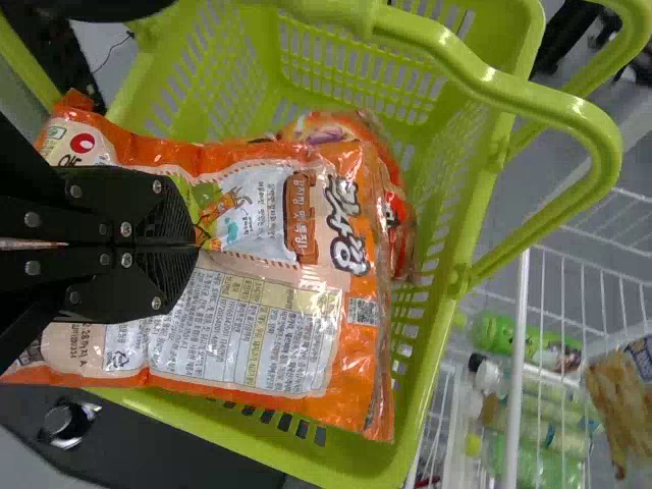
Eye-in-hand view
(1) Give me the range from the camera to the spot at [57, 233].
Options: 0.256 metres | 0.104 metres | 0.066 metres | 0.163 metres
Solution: 0.104 metres
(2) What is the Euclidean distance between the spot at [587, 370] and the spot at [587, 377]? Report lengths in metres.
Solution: 0.007 metres
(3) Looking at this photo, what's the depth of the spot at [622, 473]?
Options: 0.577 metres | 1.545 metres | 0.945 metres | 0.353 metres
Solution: 0.353 metres
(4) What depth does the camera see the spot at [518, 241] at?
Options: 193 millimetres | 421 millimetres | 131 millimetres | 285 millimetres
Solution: 193 millimetres
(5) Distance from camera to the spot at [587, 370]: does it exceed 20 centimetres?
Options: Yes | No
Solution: Yes
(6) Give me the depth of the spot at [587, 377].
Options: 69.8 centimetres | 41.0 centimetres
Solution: 41.0 centimetres
